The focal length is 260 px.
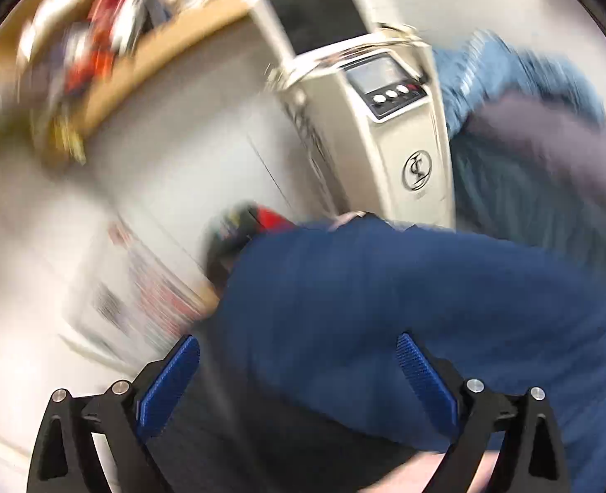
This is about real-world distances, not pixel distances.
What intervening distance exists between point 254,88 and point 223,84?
0.467ft

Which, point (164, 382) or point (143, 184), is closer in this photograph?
point (164, 382)

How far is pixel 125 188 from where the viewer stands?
991 millimetres

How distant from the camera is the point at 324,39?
0.59 m

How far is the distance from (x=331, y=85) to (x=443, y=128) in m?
0.38

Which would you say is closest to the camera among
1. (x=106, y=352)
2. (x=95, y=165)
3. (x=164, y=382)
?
(x=164, y=382)

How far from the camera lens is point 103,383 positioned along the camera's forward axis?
0.54 metres

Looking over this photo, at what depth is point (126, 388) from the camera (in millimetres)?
60

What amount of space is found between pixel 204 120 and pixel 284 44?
56.3 centimetres

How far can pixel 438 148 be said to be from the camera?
2.252 feet

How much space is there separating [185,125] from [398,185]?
916 mm

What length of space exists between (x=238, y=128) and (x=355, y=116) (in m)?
0.72

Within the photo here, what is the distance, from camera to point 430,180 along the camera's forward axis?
75.5 cm

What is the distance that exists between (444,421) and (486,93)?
1.24 metres

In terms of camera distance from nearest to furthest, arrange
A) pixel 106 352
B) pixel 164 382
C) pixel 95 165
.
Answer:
pixel 164 382, pixel 106 352, pixel 95 165

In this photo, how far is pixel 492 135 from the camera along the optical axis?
693 millimetres

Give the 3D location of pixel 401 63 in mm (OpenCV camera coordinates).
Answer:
(273, -507, 531)

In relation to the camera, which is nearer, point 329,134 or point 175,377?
point 175,377

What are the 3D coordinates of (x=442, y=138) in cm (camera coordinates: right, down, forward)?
(44.1, -34.3, 66.7)

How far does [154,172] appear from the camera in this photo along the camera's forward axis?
3.347ft

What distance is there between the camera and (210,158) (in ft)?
3.63

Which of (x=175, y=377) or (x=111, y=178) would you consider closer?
(x=175, y=377)

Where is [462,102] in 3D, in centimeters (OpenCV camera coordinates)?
(63.3, -57.8, 74.4)
